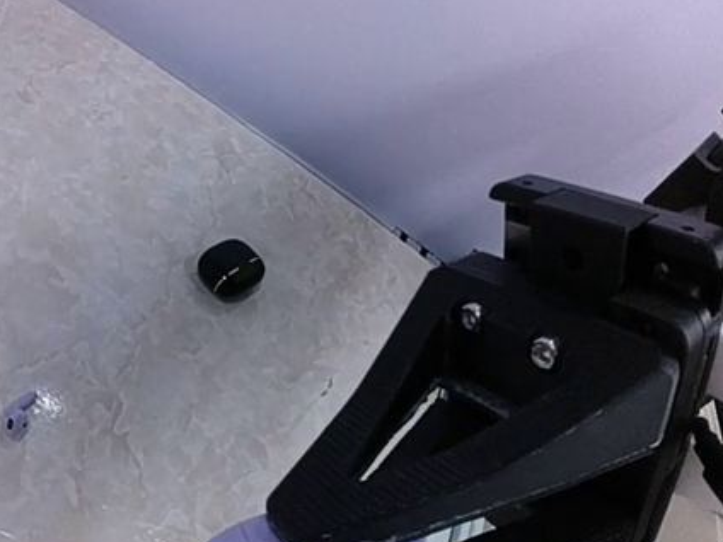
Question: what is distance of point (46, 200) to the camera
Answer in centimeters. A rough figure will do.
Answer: 42 cm

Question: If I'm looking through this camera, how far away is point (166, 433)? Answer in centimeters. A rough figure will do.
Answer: 36 cm

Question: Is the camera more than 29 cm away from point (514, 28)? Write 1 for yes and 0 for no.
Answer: 1

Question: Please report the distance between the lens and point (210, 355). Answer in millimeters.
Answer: 418 mm

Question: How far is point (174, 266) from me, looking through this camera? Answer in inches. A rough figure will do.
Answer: 18 in

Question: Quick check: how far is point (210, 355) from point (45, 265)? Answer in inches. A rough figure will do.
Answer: 5 in

